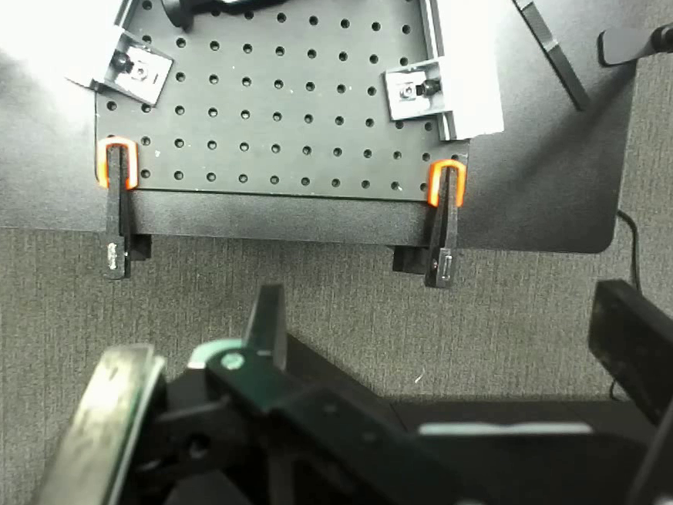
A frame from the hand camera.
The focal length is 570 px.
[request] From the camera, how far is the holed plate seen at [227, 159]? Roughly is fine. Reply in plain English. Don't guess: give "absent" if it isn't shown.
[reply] I'd estimate 46 centimetres.
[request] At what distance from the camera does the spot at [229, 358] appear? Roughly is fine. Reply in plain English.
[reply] The depth is 12 centimetres.
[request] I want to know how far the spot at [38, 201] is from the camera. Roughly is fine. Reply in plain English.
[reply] About 45 centimetres from the camera.
